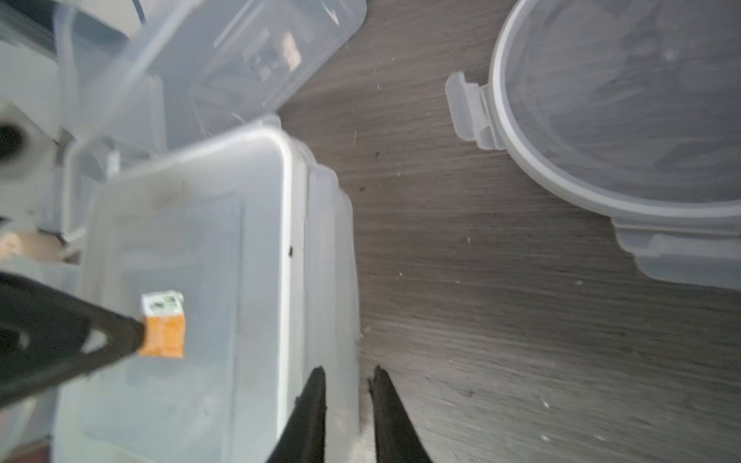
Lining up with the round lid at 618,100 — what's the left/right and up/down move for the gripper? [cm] 13.0 cm right, then 8.5 cm up.
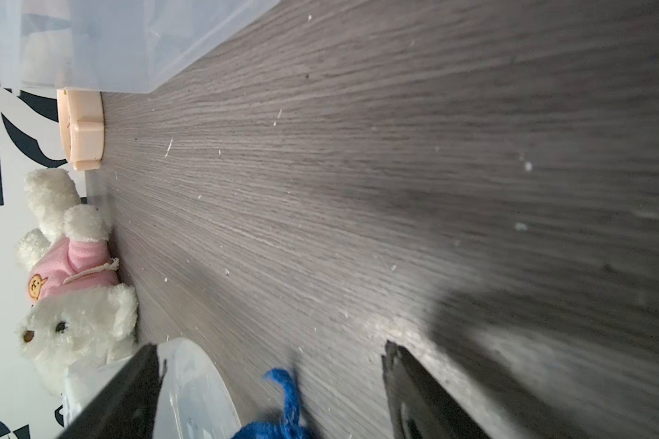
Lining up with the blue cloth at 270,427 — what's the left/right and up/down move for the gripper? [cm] 0.7 cm left, then 9.5 cm down.
